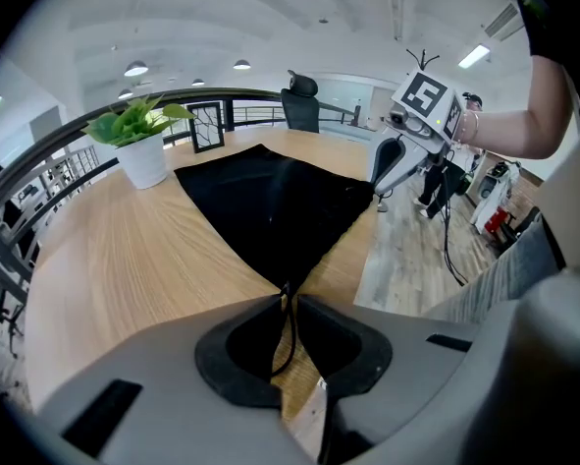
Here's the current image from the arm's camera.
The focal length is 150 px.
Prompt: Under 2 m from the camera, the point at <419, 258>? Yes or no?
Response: yes

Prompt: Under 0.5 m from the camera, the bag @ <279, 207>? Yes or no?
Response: yes

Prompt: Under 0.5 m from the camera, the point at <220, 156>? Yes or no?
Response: yes

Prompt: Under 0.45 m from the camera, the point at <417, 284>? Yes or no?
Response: no

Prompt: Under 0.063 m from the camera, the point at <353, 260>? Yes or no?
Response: no

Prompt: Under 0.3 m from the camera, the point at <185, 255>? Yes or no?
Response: yes

